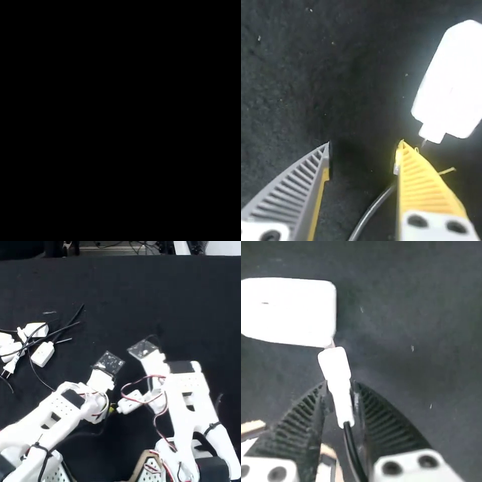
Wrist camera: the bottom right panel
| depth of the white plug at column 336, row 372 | 122 millimetres |
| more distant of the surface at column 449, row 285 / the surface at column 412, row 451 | the surface at column 449, row 285 |
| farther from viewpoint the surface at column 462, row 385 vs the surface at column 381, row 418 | the surface at column 462, row 385 |
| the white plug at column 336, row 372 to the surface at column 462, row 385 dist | 85 millimetres |
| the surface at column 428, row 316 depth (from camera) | 129 millimetres |
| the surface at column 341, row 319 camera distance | 131 millimetres |
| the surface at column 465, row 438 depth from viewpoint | 174 millimetres |
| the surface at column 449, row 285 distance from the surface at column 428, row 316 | 19 millimetres |
